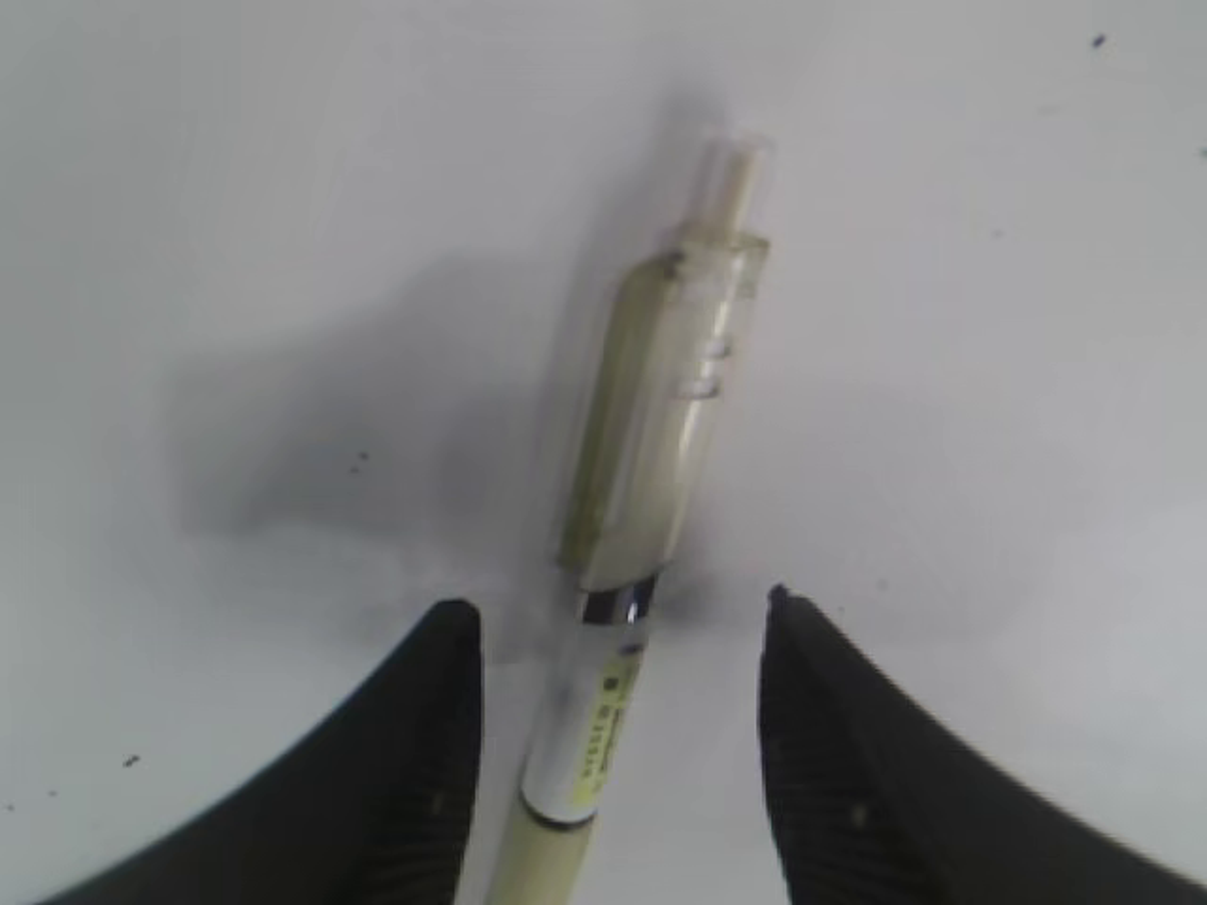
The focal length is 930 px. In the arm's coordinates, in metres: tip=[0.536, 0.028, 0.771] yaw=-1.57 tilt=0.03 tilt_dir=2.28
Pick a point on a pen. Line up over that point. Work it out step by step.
Pen: pixel (634, 547)
Spot straight below the gripper: (621, 662)
Offset right in the image ≈ 0.001 m
Offset up in the image ≈ 0.017 m
Image right, in the arm's axes = (cos(yaw), sin(yaw)) = (cos(-1.57), sin(-1.57)) = (0.001, -1.000)
Image up, in the arm's axes = (-sin(yaw), cos(yaw)) = (1.000, 0.001)
Move = offset right × image right + offset up × image up = 0.001 × (0.001, -1.000) + 0.017 × (1.000, 0.001) = (0.017, -0.001) m
Goal = tip + move = (0.536, 0.028) + (0.017, -0.001) = (0.553, 0.027) m
Distance to move = √(0.017² + (-0.001)²) = 0.017 m
Lined up before the move (within 0.02 m)? 0.017 < 0.02, so yes
